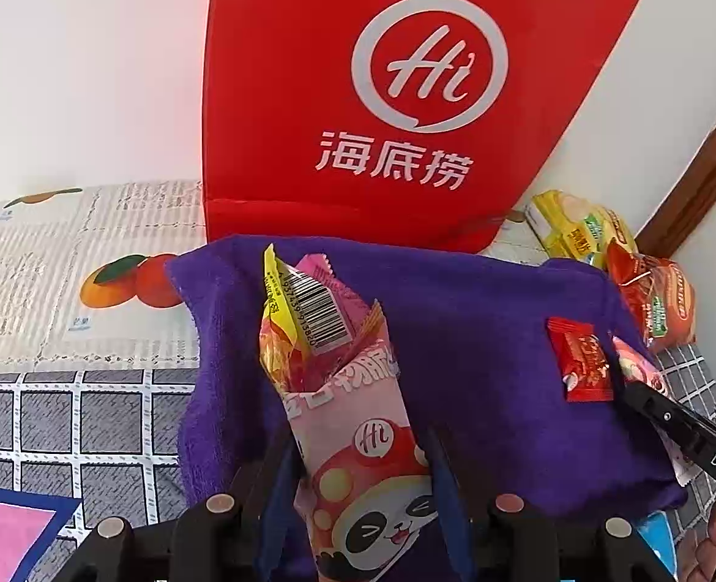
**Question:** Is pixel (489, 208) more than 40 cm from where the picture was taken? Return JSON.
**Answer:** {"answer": false}

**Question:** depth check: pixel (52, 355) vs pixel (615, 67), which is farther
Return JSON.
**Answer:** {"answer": "pixel (615, 67)"}

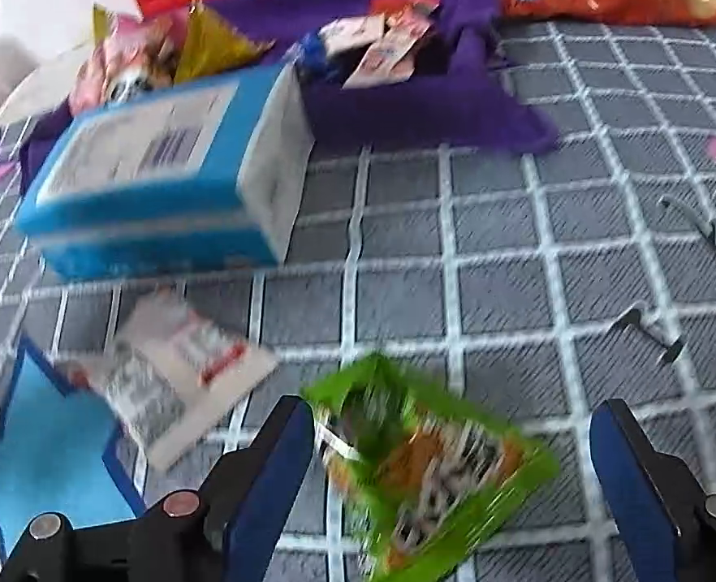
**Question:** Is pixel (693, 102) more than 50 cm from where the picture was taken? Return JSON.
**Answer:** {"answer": false}

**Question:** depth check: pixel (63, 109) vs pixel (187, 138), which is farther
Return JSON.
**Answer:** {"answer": "pixel (63, 109)"}

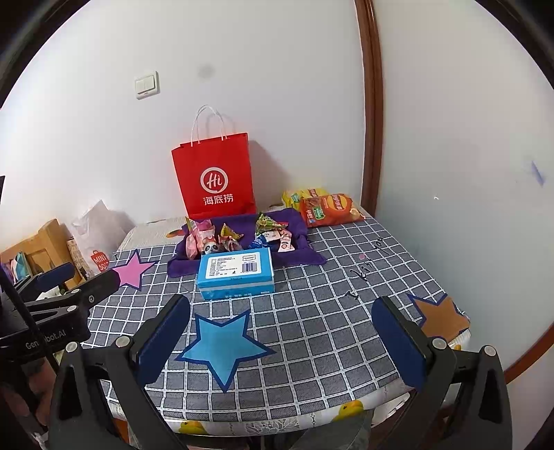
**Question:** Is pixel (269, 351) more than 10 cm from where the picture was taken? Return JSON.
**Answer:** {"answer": true}

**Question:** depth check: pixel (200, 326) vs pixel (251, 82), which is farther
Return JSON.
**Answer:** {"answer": "pixel (251, 82)"}

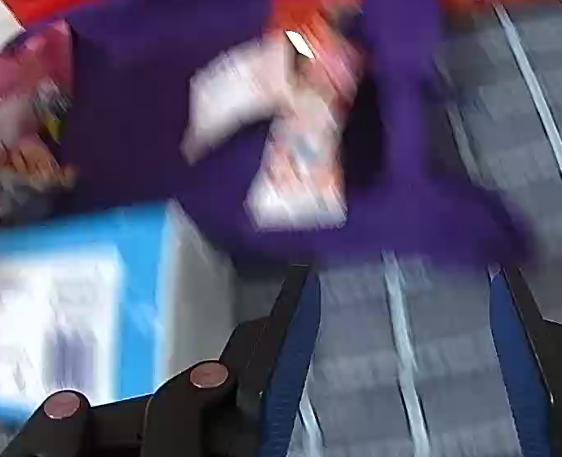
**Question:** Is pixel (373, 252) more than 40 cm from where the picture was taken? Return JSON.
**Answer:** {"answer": false}

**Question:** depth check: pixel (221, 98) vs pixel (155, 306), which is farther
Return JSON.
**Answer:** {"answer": "pixel (221, 98)"}

